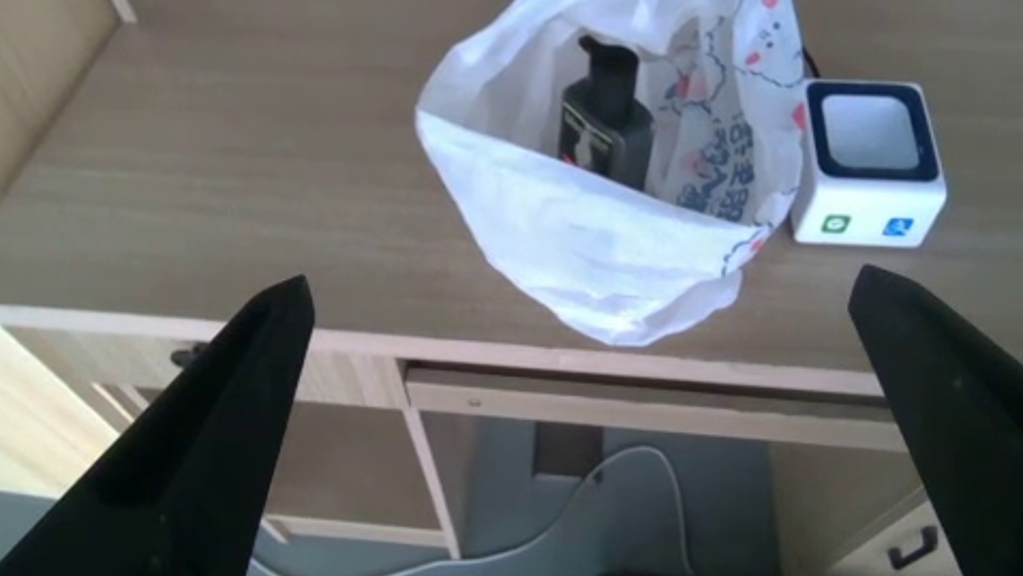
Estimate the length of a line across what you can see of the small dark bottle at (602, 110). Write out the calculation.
True span ≈ 5.9 cm
Opposite edges: (564, 103), (652, 121)
Span in pixels = √((652 - 564)² + (121 - 103)²) = 90 px
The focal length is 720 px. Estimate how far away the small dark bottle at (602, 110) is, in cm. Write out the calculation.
Distance from the camera = focal length × true span / span in pixels = 720 × 5.9 / 90 = 47.2 cm
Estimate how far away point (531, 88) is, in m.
0.57
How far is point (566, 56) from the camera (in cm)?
59.4
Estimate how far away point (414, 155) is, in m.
0.58
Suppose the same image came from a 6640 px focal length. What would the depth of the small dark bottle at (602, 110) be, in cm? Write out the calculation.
Distance from the camera = focal length × true span / span in pixels = 6640 × 5.9 / 90 = 435.3 cm
